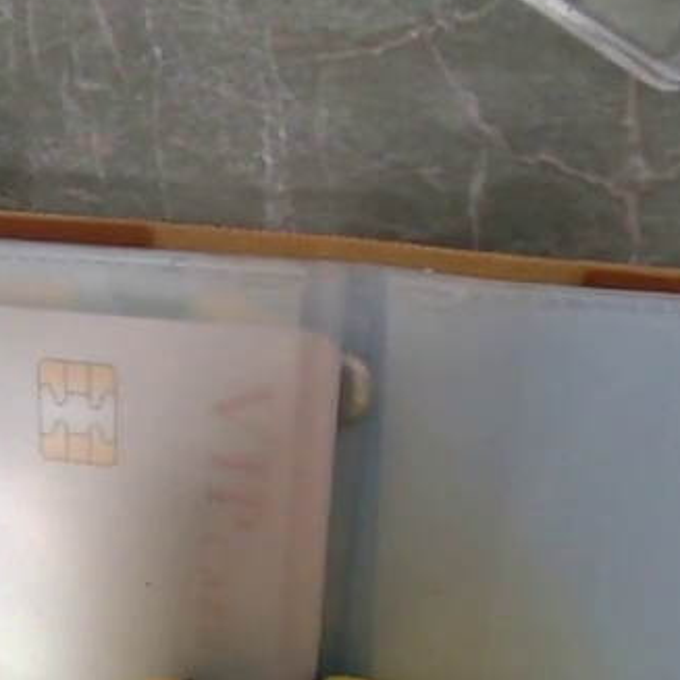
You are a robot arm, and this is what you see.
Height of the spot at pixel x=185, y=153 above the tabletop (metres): 0.000
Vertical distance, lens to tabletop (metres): 0.085
